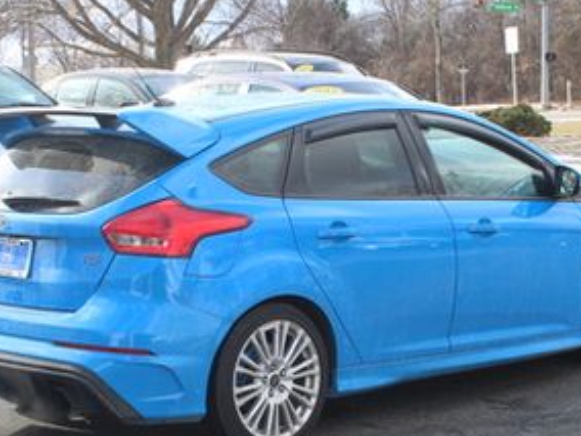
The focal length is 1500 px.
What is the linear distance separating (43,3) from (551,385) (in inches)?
1102

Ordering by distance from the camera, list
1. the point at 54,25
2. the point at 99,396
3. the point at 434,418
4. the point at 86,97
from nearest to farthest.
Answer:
the point at 99,396 → the point at 434,418 → the point at 86,97 → the point at 54,25

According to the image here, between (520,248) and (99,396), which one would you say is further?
(520,248)

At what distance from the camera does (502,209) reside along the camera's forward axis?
25.5ft

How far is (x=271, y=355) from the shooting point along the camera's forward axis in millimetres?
6634

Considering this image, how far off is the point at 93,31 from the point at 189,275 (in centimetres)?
2939

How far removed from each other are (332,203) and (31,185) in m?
1.39

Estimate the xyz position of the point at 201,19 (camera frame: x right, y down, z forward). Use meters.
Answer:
(-2.02, -4.48, 34.37)

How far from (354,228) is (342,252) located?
15 centimetres

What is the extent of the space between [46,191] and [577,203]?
10.0 ft

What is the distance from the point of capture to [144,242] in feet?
20.8

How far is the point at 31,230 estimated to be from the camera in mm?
6621

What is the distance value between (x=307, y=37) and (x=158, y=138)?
74142mm

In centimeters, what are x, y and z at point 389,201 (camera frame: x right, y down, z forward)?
(48, -8, 729)

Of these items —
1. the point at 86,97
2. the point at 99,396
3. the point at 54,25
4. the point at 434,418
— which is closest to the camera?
the point at 99,396

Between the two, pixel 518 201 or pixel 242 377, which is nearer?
pixel 242 377

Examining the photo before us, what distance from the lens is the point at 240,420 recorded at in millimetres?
6505

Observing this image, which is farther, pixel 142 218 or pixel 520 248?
pixel 520 248

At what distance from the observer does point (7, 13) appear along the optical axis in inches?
1366

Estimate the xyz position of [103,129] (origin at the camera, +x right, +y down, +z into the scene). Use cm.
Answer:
(-85, -40, 688)

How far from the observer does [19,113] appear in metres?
7.08

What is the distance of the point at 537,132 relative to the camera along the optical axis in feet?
102

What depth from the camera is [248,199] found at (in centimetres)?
672
